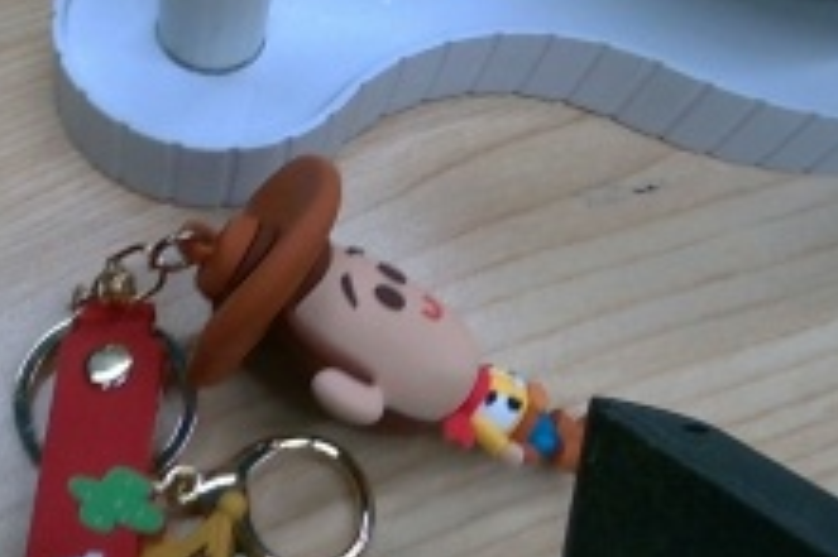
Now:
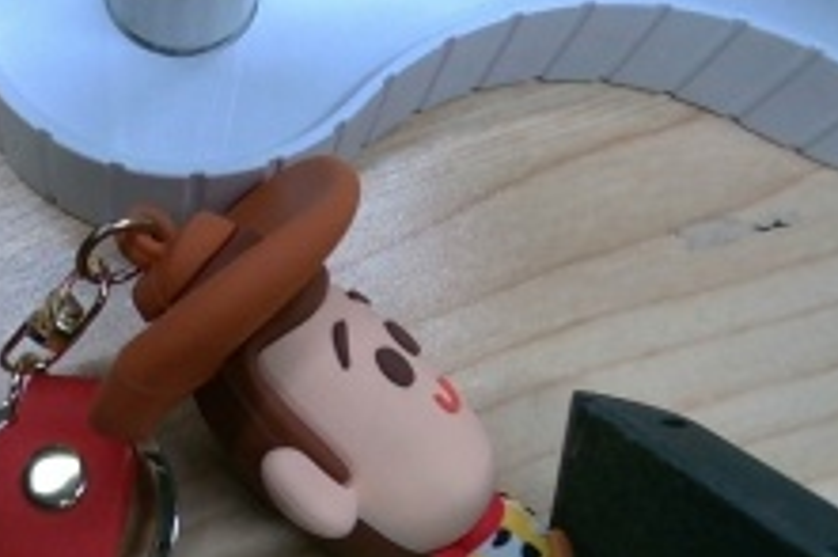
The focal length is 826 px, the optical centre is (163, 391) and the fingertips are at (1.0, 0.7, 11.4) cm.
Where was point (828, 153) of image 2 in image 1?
[681, 138]
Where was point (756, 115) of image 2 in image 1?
[626, 113]
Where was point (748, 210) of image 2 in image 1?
[629, 179]
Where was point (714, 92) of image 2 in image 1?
[594, 98]
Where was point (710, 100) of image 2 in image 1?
[593, 104]
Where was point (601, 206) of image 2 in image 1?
[521, 178]
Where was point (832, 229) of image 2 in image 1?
[690, 190]
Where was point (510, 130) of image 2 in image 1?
[451, 128]
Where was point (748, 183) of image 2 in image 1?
[626, 161]
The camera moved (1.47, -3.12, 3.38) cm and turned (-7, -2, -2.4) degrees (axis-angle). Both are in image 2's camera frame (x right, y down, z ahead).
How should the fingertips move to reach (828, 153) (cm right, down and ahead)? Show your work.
In image 1: (681, 138)
Lens distortion: small
Without the rotation = (681, 138) rotated by (7, 2, 2.4) degrees = (760, 40)
Disparity in y = 40 - 153 = -113 px
Pixels from centre = 40 - 391 = -351 px
Depth = (focal length · move down - pixels from centre · move ahead) / disparity = (826 · (-3.12) - (-351) · 3.38) / (-113) = (-2577.12 - (-1186.38)) / (-113) = -1390.74 / (-113) = 12.3 cm
Right of the camera = (x - centre x) · depth / focal length = (828 - 163) · 12.3 / 826 = 9.9 cm
Down from the camera = (y - centre y) · depth / focal length = (153 - 391) · 12.3 / 826 = -3.5 cm
From the fingertips = (right, down, depth) - fingertips = (9.9, -3.5, 12.3) - (1.0, 0.7, 11.4) = (8.9, -4.2, 0.9) cm
Would the fingertips close on that exact spot? no
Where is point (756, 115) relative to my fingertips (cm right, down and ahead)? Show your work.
In image 1: (626, 113)
Lens distortion: small
Without the rotation = (626, 113) rotated by (7, 2, 2.4) degrees = (704, 10)
Disparity in y = 10 - 115 = -105 px
Pixels from centre = 10 - 391 = -381 px
Depth = (focal length · move down - pixels from centre · move ahead) / disparity = (826 · (-3.12) - (-381) · 3.38) / (-105) = (-2577.12 - (-1287.78)) / (-105) = -1289.34 / (-105) = 12.3 cm
Right of the camera = (x - centre x) · depth / focal length = (756 - 163) · 12.3 / 826 = 8.8 cm
Down from the camera = (y - centre y) · depth / focal length = (115 - 391) · 12.3 / 826 = -4.1 cm
From the fingertips = (right, down, depth) - fingertips = (8.8, -4.1, 12.3) - (1.0, 0.7, 11.4) = (7.8, -4.8, 0.9) cm
Would the fingertips close on that exact spot? no
